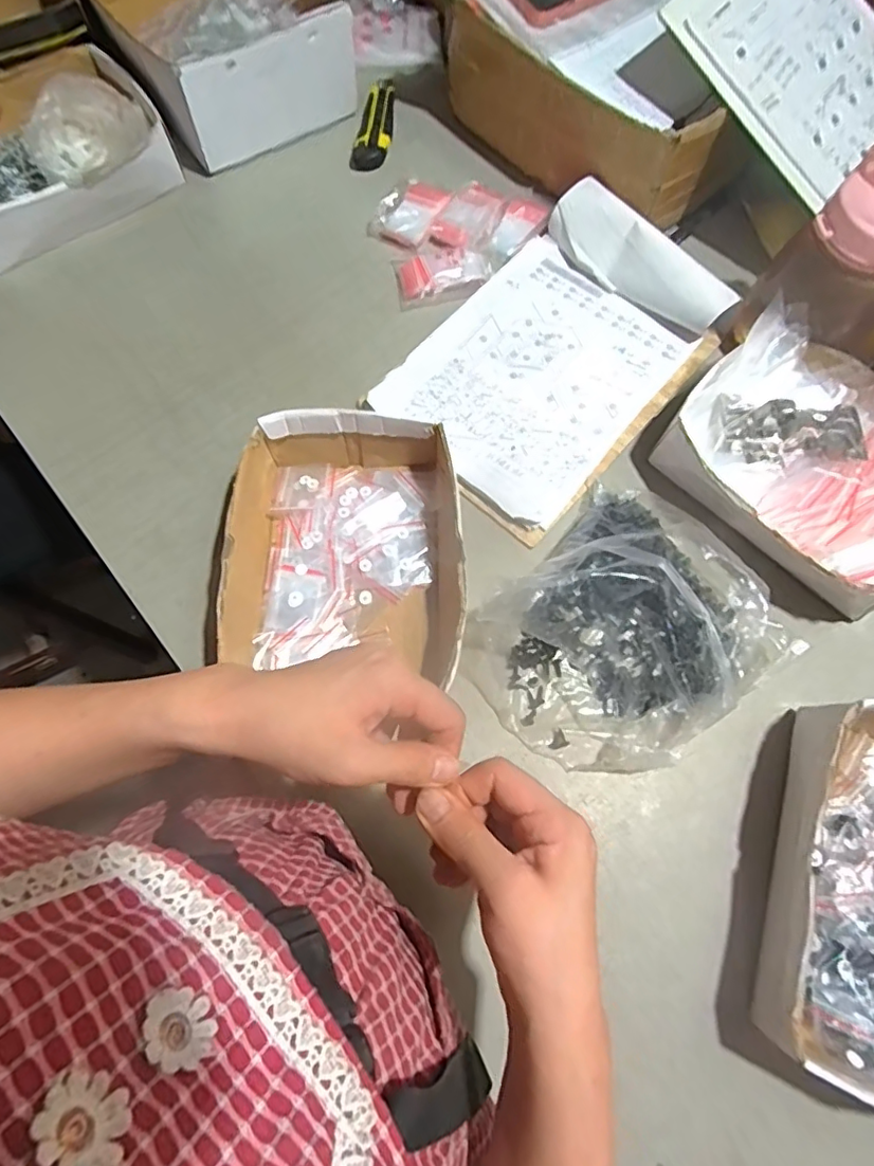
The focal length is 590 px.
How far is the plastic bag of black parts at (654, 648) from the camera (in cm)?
45.2
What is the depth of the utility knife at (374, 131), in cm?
68.1
